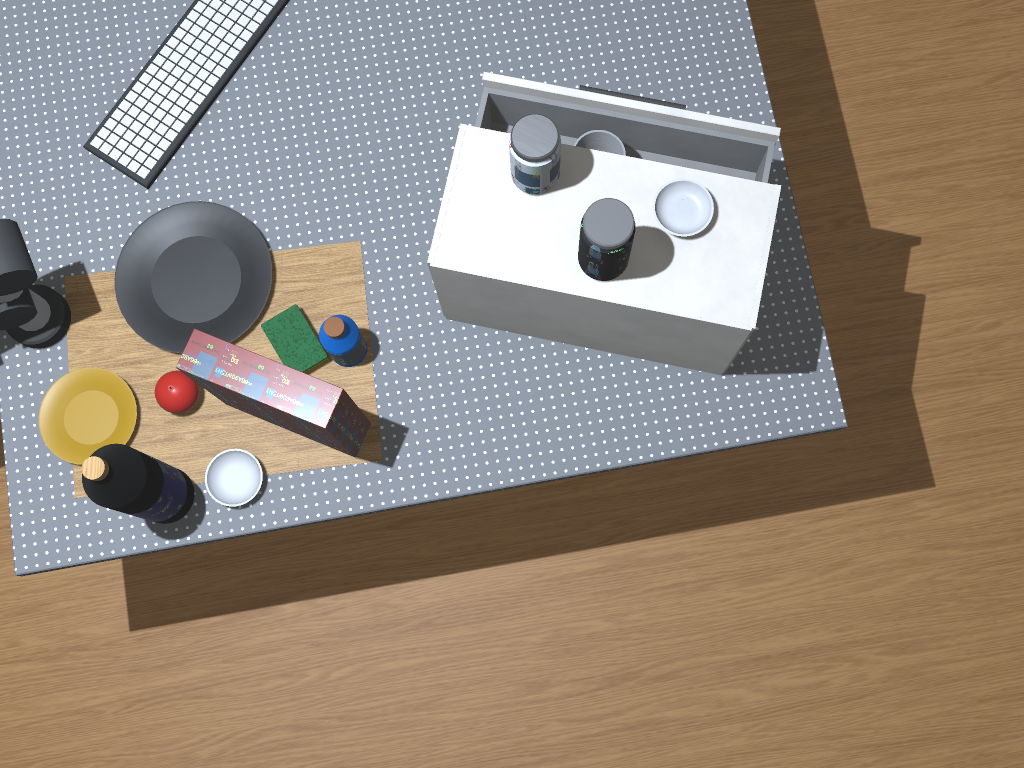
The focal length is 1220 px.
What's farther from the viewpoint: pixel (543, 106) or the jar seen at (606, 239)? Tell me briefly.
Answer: Pixel (543, 106), I'd say.
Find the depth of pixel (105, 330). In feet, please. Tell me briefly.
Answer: Pixel (105, 330) sits about 6.3 ft away.
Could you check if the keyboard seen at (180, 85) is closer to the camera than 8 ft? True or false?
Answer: true
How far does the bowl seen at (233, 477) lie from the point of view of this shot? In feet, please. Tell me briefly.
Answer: Around 6.2 ft.
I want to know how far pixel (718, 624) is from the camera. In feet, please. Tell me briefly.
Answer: Somewhere near 8.0 ft.
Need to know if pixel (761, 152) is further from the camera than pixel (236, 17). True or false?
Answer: false
